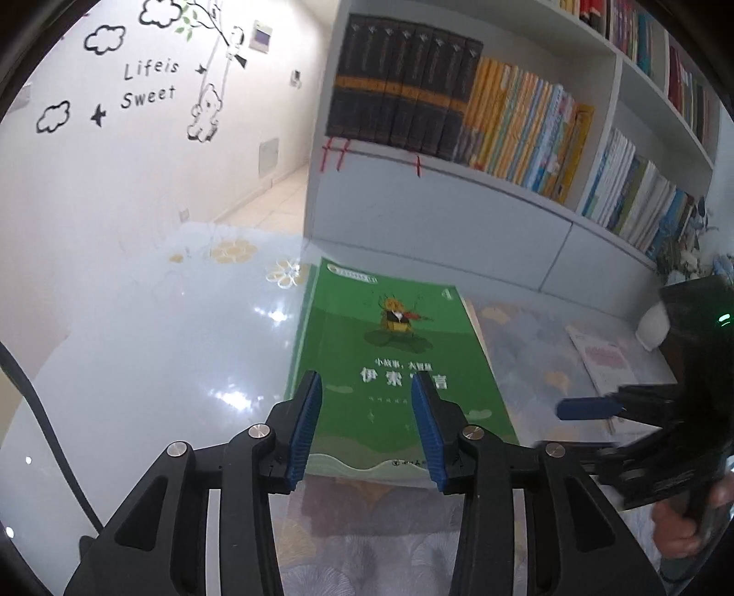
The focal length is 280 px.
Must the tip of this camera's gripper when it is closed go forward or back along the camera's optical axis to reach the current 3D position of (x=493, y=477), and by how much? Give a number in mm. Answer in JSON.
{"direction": "back", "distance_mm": 75}

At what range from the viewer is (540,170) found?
1.349ft

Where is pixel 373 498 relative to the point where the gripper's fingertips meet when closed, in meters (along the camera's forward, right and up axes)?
(0.047, 0.007, -0.111)

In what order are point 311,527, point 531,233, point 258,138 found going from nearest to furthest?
point 311,527, point 531,233, point 258,138

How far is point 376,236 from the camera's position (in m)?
0.482

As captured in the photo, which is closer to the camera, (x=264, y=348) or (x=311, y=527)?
(x=311, y=527)

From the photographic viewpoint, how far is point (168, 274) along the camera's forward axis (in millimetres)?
347

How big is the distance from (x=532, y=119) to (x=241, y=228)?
1.914ft

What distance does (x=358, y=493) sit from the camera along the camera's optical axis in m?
0.179

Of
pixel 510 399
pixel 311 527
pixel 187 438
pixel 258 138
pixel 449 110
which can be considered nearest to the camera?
pixel 311 527

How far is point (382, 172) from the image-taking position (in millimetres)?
411

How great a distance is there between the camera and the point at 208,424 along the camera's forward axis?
19.9 centimetres

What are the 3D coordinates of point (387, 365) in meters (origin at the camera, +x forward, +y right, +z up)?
(0.214, 0.018, -0.045)

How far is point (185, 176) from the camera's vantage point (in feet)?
4.526

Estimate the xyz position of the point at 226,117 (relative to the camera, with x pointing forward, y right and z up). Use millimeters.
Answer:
(1567, -1025, 1405)

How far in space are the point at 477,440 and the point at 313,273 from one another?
11.03 inches

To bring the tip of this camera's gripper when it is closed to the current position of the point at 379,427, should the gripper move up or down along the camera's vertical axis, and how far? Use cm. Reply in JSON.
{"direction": "down", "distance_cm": 4.4}

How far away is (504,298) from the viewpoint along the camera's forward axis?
0.461 metres

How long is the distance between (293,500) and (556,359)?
0.391 m

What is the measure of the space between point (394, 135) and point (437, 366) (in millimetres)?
357

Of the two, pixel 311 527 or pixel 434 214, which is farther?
pixel 434 214

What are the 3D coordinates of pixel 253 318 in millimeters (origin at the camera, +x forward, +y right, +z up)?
(313, -129, -15)

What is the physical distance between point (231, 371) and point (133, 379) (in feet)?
0.371

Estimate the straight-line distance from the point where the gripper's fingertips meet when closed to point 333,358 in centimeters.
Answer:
7.9

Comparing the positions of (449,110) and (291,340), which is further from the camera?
(449,110)

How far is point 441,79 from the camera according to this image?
1.043ft

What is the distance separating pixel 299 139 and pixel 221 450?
13.054 feet
